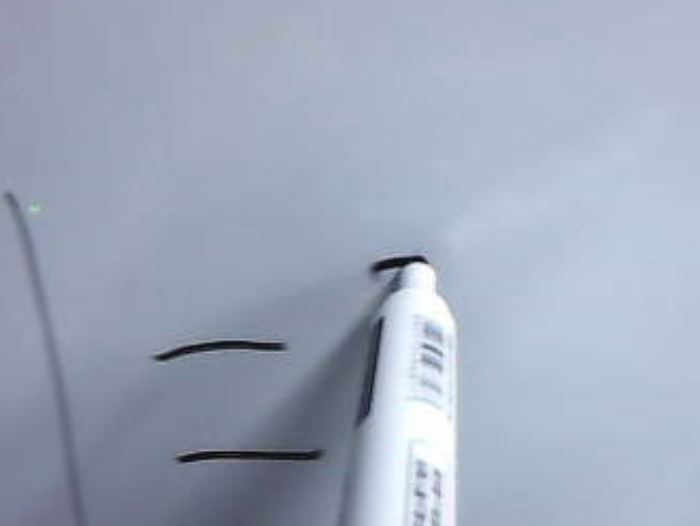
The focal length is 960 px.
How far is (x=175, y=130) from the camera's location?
202mm

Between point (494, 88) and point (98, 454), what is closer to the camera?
point (494, 88)

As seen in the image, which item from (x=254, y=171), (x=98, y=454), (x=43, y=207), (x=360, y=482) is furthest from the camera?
(x=98, y=454)

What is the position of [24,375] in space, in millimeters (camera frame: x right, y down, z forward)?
(-77, 27, 243)

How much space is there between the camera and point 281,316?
0.21 meters

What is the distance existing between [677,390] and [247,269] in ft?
0.30

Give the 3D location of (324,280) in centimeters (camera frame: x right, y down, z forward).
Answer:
(-0.5, 0.4, 20.4)

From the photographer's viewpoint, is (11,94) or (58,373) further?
(58,373)

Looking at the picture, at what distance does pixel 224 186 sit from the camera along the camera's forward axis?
0.20 m

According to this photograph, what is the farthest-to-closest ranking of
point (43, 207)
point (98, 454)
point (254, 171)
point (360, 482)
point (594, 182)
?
point (98, 454), point (43, 207), point (254, 171), point (594, 182), point (360, 482)

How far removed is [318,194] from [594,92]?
0.06m

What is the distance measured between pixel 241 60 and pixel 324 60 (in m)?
0.02

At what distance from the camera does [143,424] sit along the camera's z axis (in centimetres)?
23.7

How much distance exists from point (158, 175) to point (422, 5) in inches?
2.64

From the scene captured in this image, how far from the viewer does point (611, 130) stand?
172 mm

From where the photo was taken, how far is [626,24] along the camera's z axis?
0.16 metres

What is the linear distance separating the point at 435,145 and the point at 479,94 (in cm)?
1.3

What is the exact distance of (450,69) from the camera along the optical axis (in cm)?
17.8

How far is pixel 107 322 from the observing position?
0.23m

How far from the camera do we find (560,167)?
0.18 meters

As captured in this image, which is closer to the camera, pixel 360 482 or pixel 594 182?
pixel 360 482

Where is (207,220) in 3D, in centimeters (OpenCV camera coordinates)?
(-2.9, -0.9, 20.8)

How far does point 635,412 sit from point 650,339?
0.67 inches
